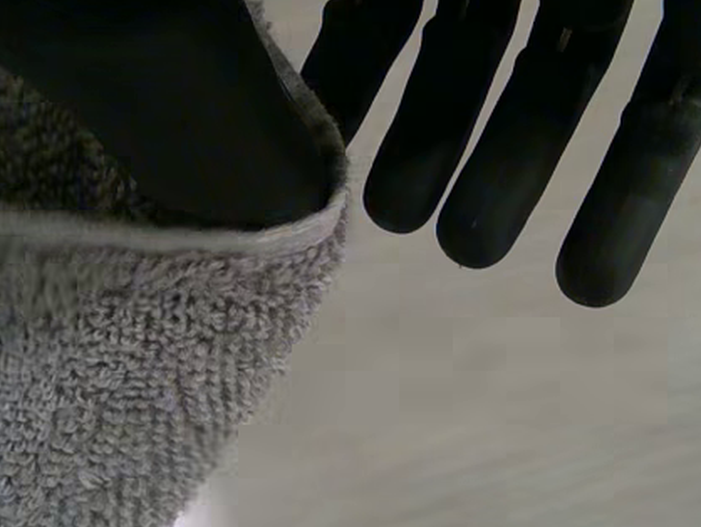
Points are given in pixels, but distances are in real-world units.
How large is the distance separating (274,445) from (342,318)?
139 millimetres

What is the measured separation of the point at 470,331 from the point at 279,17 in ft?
1.028

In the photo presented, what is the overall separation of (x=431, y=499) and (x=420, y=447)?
0.051 m

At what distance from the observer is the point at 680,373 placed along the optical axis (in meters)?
0.549

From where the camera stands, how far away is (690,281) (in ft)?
1.767

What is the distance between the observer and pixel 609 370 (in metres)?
0.558

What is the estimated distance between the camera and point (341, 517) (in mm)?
614

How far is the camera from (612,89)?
1.744ft

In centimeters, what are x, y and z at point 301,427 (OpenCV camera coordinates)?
(-4.5, 15.1, 60.9)

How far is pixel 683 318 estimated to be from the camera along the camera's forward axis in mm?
543

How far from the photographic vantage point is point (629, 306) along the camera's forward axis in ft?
1.800

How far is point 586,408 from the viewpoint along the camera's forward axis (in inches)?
22.26

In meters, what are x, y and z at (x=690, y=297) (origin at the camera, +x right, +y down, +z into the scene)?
(0.288, 0.029, 0.540)

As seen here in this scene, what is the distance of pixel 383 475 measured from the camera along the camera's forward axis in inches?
23.71

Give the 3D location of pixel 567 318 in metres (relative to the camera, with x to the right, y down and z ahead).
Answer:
(0.188, 0.047, 0.558)

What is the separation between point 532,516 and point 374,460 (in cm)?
15.2

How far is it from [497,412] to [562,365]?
7.1 cm

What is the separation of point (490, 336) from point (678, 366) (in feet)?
0.536
